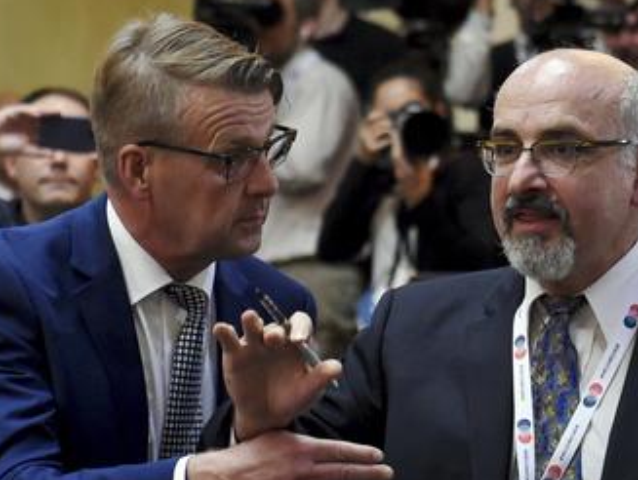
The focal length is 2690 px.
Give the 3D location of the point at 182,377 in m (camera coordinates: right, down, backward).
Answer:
(-0.19, 0.20, -3.84)

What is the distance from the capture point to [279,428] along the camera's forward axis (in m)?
3.54

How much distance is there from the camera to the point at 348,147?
344 inches

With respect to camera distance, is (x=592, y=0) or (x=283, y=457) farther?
(x=592, y=0)

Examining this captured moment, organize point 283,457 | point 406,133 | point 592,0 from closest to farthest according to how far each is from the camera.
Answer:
point 283,457 → point 406,133 → point 592,0

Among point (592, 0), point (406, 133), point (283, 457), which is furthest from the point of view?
point (592, 0)

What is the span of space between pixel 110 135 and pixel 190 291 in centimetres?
25

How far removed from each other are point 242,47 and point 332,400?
57 centimetres

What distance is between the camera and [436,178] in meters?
7.69

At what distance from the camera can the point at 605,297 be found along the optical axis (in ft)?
13.0

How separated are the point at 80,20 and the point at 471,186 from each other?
452 cm

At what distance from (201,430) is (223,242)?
10.7 inches

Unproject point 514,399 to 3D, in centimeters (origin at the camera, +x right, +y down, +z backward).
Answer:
(29, 23, -394)

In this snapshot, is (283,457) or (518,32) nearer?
(283,457)

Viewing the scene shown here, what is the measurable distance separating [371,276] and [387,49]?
1.52 meters

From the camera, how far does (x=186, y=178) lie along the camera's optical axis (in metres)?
3.81

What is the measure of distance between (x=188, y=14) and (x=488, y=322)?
27.1 feet

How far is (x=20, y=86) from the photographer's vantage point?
11.4 metres

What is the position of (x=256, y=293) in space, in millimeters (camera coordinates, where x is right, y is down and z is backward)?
(-93, 80, -4006)

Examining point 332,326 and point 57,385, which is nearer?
point 57,385

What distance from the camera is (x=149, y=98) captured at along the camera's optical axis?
384 cm

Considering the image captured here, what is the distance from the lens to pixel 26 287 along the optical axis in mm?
3795

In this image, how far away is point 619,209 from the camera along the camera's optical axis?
3956mm
